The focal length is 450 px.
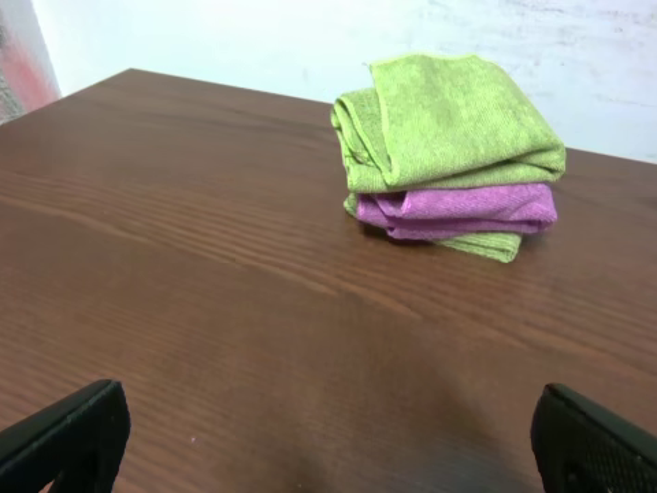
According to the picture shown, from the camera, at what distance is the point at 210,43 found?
0.666 metres

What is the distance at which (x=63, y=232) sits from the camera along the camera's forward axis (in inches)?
14.77

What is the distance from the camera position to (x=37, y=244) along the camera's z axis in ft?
1.184

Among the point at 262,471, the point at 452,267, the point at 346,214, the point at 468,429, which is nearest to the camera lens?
the point at 262,471

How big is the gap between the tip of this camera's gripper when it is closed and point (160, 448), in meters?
0.183

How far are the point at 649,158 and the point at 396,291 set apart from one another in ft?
1.449

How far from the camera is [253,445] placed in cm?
24.0

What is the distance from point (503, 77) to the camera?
1.164ft

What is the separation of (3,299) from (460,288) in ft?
1.103

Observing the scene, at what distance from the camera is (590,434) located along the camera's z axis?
75 millimetres

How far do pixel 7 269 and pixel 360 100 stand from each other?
30.1 cm

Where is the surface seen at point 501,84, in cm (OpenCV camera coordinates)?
(13.6, -12.8, 34.9)

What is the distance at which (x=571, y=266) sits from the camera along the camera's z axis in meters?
0.373

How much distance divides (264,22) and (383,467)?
0.592 metres

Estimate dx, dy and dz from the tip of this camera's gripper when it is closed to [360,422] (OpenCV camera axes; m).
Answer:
(0.020, 0.067, 0.159)

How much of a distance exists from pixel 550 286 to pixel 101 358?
0.330m

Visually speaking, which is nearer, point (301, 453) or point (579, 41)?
point (301, 453)

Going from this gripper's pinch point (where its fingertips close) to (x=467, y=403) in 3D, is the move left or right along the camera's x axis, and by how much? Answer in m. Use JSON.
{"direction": "right", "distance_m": 0.085}

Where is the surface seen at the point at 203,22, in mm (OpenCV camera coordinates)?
(-185, -331, 653)

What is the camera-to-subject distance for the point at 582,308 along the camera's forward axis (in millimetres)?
335

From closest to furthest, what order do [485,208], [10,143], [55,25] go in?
1. [485,208]
2. [10,143]
3. [55,25]

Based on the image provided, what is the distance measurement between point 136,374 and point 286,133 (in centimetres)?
35.5

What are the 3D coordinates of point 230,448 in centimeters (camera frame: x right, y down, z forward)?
(-5.3, 10.9, 23.8)

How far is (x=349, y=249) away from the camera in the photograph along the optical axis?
0.375 m

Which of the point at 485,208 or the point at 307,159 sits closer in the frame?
the point at 485,208

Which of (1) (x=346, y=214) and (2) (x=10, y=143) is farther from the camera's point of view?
(2) (x=10, y=143)

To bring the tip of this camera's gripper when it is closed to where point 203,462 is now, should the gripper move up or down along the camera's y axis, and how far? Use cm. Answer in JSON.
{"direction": "down", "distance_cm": 7.9}
